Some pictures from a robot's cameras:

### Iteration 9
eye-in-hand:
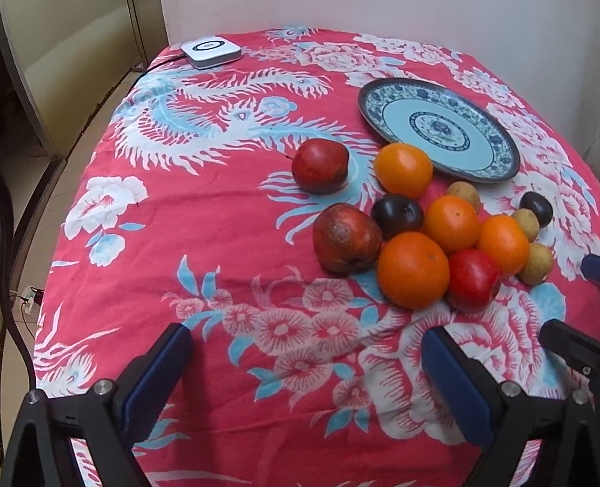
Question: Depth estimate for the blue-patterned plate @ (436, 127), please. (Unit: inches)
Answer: approximately 8.2 in

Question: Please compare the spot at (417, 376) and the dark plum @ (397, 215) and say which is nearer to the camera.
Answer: the spot at (417, 376)

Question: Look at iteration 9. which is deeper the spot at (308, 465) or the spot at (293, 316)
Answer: the spot at (293, 316)


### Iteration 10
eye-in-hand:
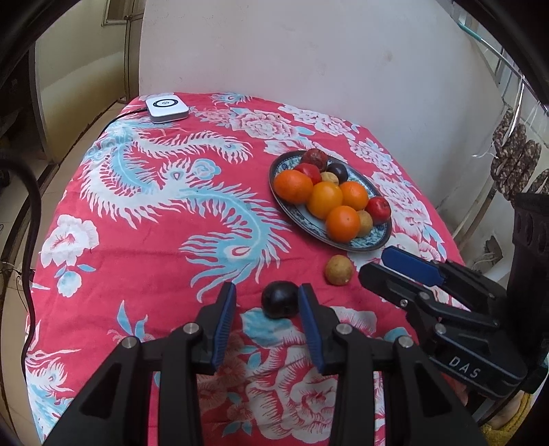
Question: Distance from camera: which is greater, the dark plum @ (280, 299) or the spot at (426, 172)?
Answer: the spot at (426, 172)

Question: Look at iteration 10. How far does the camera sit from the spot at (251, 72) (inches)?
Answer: approximately 12.7 in

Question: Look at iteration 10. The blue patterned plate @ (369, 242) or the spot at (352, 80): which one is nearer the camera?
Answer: the blue patterned plate @ (369, 242)

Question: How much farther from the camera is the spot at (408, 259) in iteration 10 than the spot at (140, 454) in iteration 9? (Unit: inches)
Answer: 2.3 in

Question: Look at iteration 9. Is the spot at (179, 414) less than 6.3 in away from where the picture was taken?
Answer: yes

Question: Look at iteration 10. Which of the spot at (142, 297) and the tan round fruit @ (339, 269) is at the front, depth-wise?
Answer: the spot at (142, 297)

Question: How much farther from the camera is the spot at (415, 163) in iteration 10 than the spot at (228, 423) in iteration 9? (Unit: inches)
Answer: 19.4 in

